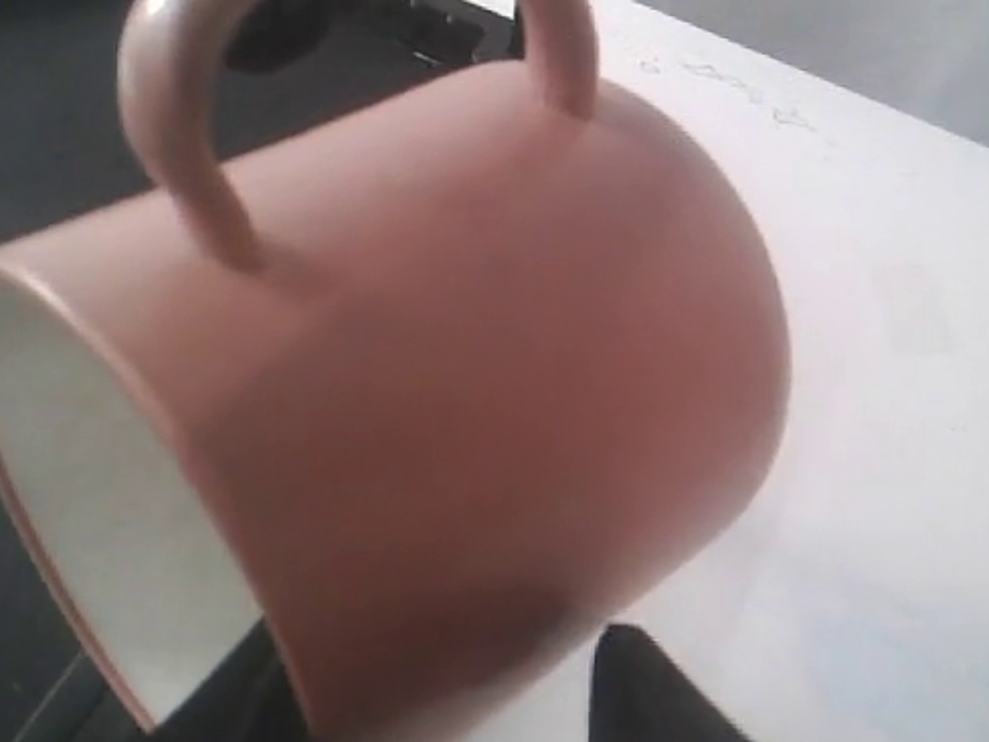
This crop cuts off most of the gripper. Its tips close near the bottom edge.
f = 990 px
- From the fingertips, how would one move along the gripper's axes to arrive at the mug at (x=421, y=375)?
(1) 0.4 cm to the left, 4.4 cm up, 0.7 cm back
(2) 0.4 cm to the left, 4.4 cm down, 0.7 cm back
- 1
